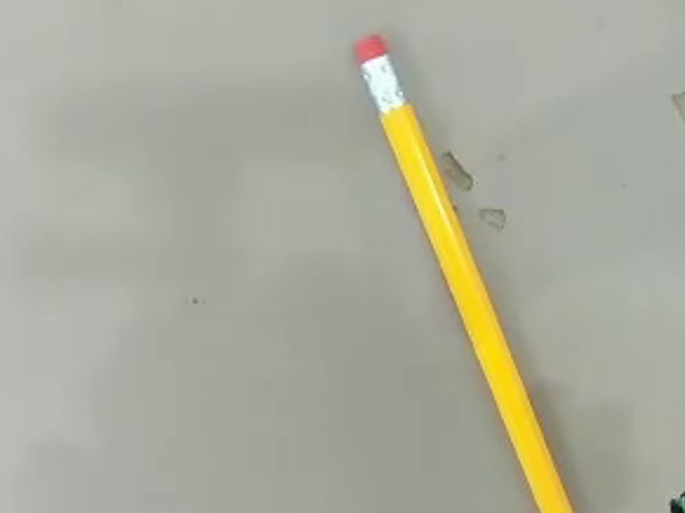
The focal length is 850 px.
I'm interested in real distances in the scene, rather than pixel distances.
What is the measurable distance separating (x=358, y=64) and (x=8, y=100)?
89 millimetres

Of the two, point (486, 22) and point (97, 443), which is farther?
point (97, 443)

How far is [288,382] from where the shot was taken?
0.686 feet

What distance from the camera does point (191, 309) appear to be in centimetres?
20.8

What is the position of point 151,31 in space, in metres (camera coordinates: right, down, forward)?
(-0.046, -0.054, 0.197)

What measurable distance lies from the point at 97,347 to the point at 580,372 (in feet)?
0.399

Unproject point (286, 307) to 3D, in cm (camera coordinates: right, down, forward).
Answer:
(-1.4, 1.2, 20.6)

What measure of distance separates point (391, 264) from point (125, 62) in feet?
0.265

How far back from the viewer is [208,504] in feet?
0.709

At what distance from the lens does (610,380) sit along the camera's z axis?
0.666 ft

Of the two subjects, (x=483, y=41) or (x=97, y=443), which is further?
(x=97, y=443)

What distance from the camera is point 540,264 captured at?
0.655 feet

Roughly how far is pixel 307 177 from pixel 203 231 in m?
0.028

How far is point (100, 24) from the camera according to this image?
198 mm

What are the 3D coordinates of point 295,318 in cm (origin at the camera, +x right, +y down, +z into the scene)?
(-1.1, 1.5, 20.6)

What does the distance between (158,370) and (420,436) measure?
0.068 m

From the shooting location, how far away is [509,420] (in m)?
0.201

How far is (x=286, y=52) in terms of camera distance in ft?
0.644

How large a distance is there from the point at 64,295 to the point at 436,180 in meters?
0.097

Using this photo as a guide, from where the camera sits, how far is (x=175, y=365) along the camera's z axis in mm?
210
